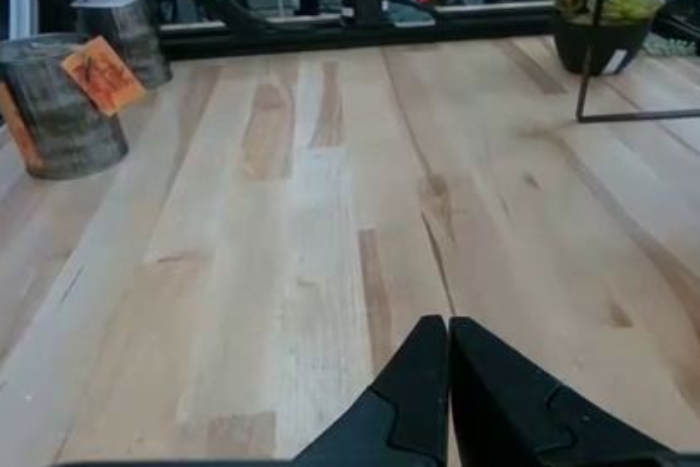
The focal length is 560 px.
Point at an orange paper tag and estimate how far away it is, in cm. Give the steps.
Position in the image: (105, 77)
Edge pixels: (86, 92), (122, 62)
Size in the image = √((122 - 86)² + (92 - 62)²) = 47 px
Actual size ≈ 3.4 cm
Distance = focal length · actual size / size in the image = 560 · 3.4 / 47 = 40.5 cm
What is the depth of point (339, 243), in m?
0.344
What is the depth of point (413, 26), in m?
0.684
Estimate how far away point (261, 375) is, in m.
0.260
